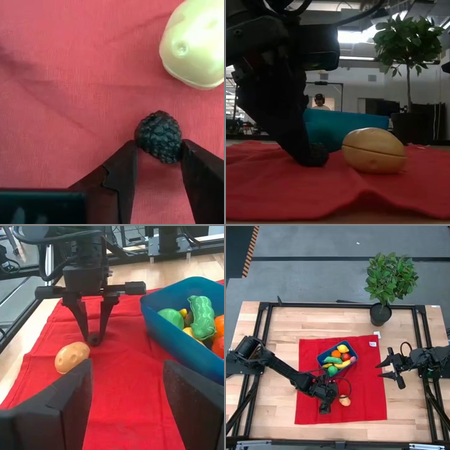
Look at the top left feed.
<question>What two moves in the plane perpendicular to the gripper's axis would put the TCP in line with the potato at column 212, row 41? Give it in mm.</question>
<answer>25 mm right, 55 mm up</answer>
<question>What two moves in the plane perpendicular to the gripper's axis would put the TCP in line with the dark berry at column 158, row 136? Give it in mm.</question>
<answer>2 mm right, 11 mm up</answer>
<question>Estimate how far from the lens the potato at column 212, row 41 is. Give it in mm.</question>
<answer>about 91 mm</answer>
